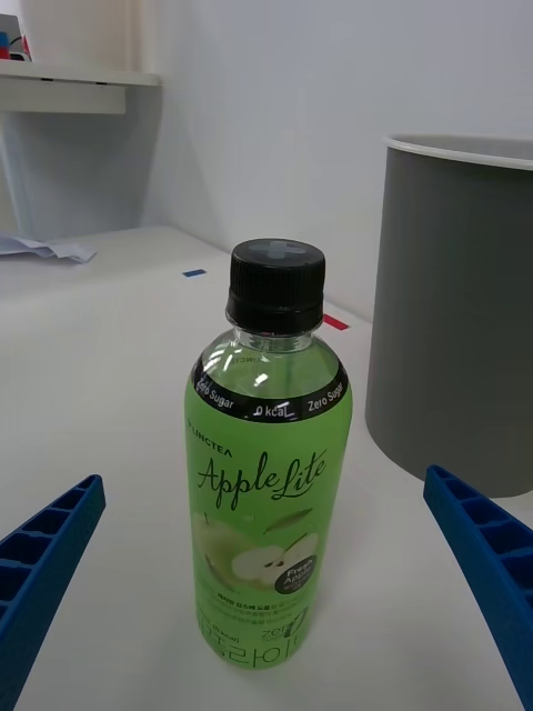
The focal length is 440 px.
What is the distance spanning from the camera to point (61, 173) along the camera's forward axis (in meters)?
1.254

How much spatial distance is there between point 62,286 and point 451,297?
538 millimetres

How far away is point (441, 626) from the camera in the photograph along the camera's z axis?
0.242 meters

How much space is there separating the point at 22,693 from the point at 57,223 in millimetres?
1477

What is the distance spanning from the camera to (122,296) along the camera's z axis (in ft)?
1.954

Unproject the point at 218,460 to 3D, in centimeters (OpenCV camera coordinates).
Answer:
(-1.6, 3.5, 14.7)

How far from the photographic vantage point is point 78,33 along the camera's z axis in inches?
27.34

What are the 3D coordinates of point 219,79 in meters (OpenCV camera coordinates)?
(-0.068, -0.414, 0.645)

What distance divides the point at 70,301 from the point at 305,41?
433 millimetres

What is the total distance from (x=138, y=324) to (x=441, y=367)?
36.3 centimetres

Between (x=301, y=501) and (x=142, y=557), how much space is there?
0.162m

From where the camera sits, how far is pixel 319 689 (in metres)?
0.213

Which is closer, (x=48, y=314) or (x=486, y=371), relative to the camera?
(x=486, y=371)

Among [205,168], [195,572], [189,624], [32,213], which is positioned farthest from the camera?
[32,213]

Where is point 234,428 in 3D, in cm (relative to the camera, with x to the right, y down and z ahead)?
(-1.0, 2.3, 13.9)

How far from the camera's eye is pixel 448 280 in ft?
0.837

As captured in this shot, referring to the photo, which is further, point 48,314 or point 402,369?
point 48,314

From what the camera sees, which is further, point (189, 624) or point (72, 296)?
point (72, 296)

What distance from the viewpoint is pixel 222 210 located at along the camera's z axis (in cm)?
74.3

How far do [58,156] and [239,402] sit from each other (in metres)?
1.371

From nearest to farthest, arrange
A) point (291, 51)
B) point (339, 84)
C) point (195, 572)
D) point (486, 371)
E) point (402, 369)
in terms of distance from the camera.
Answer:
point (195, 572), point (486, 371), point (402, 369), point (339, 84), point (291, 51)

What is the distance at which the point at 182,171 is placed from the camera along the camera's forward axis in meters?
0.797

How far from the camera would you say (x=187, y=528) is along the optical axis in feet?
0.945
